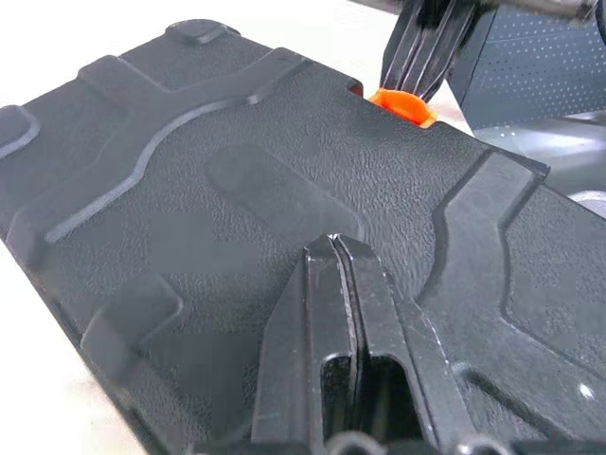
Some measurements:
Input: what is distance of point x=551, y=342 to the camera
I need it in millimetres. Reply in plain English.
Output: In this image, the depth of point x=551, y=342 is roughly 96 mm.
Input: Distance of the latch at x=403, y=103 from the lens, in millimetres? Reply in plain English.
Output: The scene depth at the latch at x=403, y=103 is 171 mm.
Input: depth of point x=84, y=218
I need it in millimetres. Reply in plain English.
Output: Relative to the camera, point x=84, y=218 sits at a depth of 134 mm.
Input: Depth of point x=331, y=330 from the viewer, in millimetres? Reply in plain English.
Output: Point x=331, y=330 lies at roughly 64 mm from the camera.
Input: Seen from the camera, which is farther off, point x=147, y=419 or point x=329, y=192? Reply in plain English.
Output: Between point x=147, y=419 and point x=329, y=192, the more distant from the lens is point x=329, y=192.
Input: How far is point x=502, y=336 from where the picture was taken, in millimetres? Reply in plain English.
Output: Relative to the camera, point x=502, y=336 sits at a depth of 96 mm.
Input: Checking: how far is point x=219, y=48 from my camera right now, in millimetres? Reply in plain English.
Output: Measured from the camera, point x=219, y=48 is 210 mm away.
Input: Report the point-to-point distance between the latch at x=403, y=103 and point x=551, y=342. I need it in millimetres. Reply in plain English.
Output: The latch at x=403, y=103 and point x=551, y=342 sit about 116 mm from each other.
